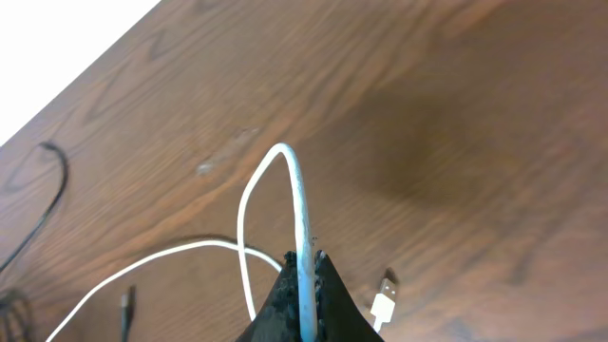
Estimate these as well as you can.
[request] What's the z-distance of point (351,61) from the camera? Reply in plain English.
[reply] Somewhere near 29.4 cm.
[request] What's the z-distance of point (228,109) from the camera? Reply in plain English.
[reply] Somewhere near 34.1 cm.
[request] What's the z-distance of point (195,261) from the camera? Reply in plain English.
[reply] Somewhere near 30.3 cm.
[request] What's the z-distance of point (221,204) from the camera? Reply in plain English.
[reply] Somewhere near 30.9 cm.
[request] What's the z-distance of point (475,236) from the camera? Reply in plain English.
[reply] Somewhere near 21.4 cm.
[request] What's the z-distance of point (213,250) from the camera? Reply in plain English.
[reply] Somewhere near 29.8 cm.
